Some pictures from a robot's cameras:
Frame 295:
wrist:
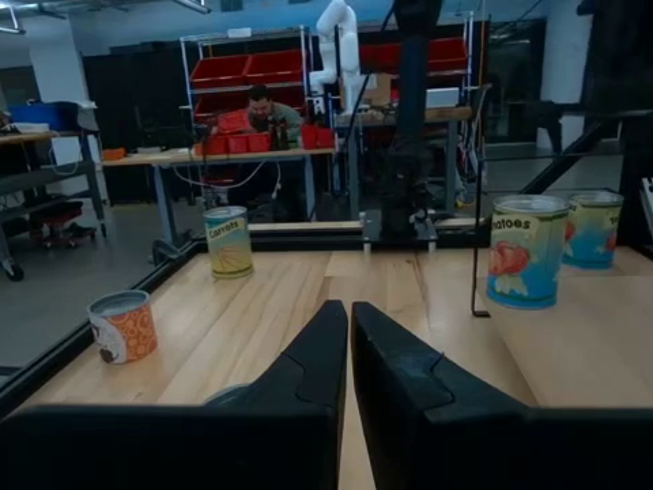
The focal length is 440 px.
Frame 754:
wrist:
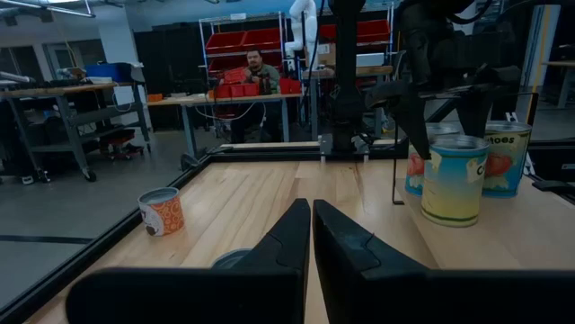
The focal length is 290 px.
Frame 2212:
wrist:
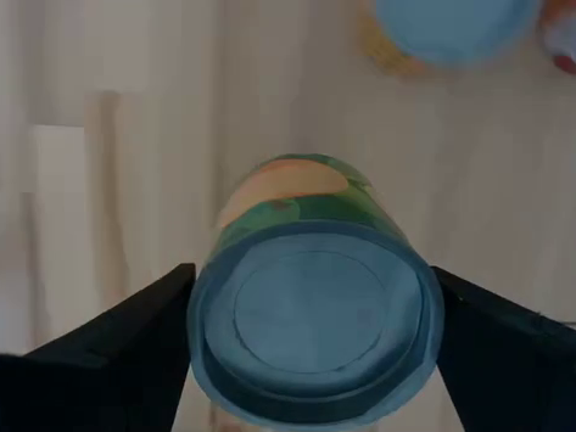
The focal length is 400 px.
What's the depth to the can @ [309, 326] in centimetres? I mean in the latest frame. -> 9 centimeters
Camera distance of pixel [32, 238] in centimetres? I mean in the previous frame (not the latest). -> 236 centimeters
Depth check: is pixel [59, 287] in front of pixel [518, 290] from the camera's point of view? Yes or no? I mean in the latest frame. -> No
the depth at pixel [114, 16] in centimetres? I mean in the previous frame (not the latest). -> 465 centimeters
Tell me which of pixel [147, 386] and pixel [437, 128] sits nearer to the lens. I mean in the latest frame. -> Pixel [147, 386]
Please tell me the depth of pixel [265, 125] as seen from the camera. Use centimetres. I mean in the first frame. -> 307 centimeters
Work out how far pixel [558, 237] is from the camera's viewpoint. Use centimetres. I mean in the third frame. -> 23 centimeters
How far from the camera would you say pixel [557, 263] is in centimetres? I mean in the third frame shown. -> 23 centimeters
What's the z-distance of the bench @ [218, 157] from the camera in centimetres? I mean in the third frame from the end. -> 294 centimeters
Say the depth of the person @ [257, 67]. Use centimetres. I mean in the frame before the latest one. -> 312 centimeters
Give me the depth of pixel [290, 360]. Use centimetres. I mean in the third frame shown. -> 9 centimeters
